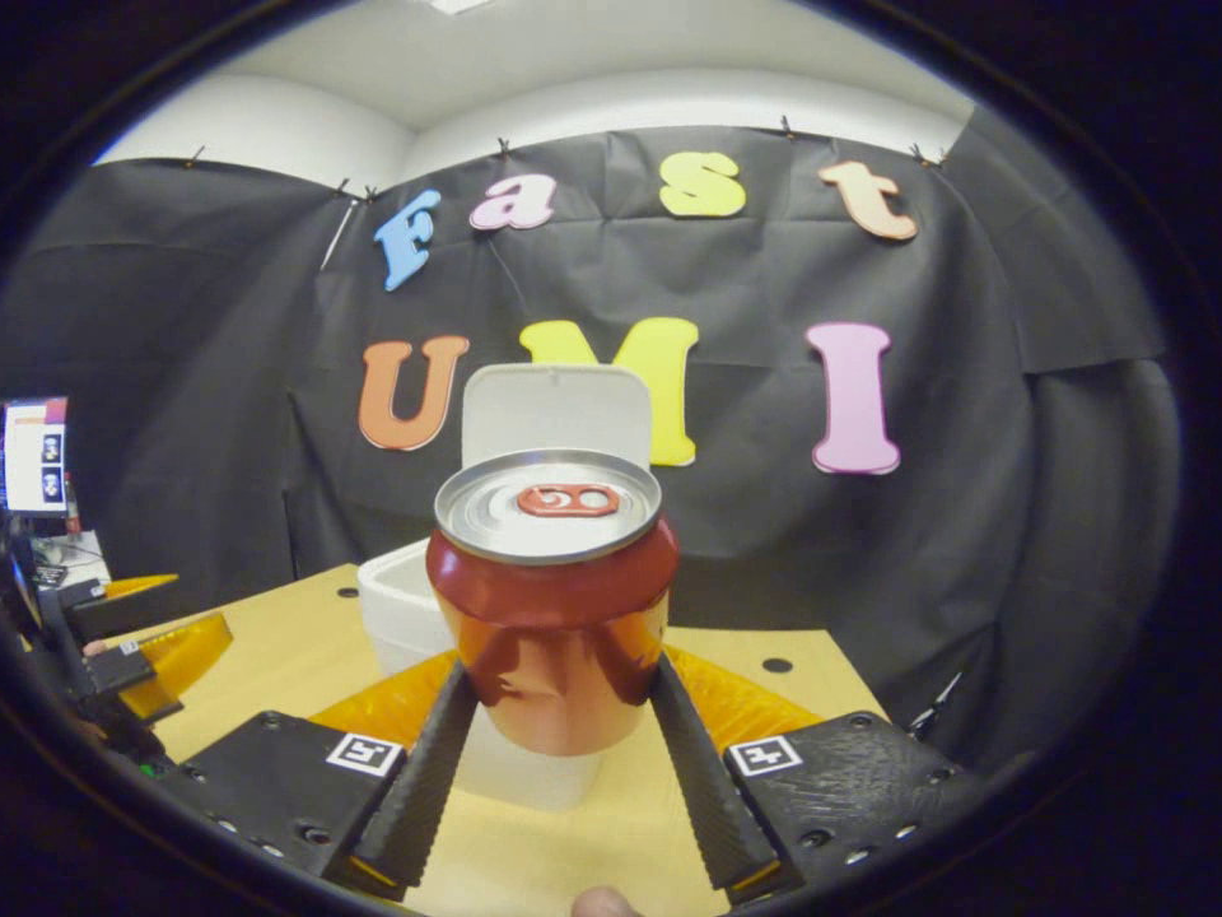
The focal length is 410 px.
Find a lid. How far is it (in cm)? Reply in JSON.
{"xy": [541, 507], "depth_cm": 9.5}
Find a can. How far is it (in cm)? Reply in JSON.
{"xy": [551, 555], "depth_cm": 8.0}
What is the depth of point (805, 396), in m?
0.603
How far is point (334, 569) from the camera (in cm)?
89.0
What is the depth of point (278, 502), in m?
0.959
